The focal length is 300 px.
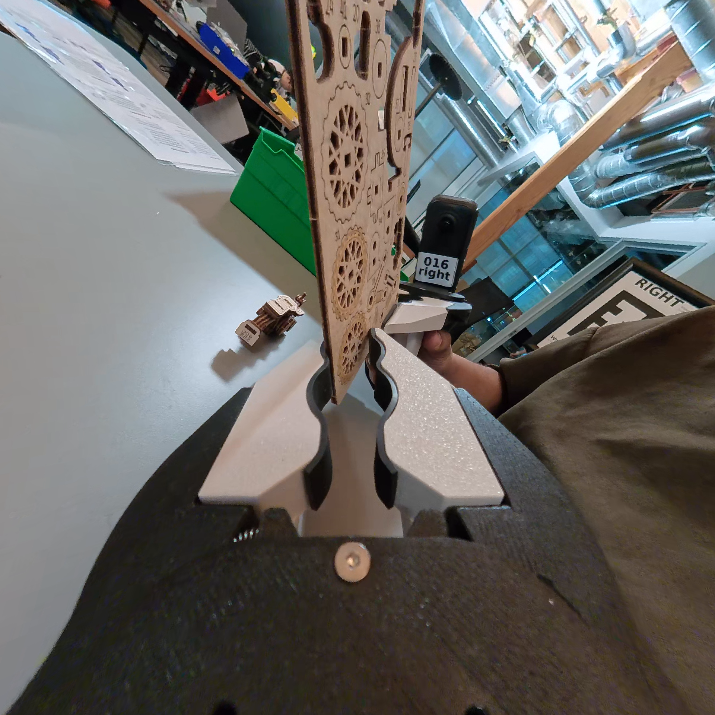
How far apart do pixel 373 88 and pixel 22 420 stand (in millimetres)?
176

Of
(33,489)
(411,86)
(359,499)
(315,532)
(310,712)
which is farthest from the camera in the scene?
(359,499)

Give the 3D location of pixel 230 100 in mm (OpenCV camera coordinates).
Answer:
(-1064, -2151, 2509)

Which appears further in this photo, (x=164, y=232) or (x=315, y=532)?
(x=164, y=232)

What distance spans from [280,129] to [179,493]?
13.630ft

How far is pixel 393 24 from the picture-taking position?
4.47 meters

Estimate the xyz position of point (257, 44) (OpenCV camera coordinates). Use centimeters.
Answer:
(-153.4, -478.4, 458.5)

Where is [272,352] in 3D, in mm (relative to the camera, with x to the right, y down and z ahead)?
(-75, -4, 264)

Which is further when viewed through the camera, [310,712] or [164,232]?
[164,232]

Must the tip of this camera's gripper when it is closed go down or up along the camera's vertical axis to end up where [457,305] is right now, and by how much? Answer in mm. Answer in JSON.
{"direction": "up", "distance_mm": 27}

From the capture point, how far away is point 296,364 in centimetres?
10.5

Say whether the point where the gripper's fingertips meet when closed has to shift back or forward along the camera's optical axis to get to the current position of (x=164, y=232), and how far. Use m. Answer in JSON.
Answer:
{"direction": "forward", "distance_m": 0.114}

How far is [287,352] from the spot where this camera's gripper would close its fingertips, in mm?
147

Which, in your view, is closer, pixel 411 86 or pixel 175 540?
pixel 175 540

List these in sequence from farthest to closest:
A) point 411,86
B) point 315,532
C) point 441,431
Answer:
point 315,532
point 411,86
point 441,431

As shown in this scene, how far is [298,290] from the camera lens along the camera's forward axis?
0.40 meters

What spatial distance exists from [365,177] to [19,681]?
18.0 centimetres

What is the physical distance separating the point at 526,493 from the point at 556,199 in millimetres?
5777

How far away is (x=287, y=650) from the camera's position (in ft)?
0.14

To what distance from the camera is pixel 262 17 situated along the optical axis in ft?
14.65

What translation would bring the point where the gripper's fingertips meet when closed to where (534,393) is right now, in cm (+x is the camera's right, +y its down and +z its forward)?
(20.8, 5.7, 19.9)

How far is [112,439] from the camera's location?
0.13 metres

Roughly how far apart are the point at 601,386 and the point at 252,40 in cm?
673.4

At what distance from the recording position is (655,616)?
0.540ft

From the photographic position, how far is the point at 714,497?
0.19 m

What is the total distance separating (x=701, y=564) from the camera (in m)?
0.17

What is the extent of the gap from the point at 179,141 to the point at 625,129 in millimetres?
3260
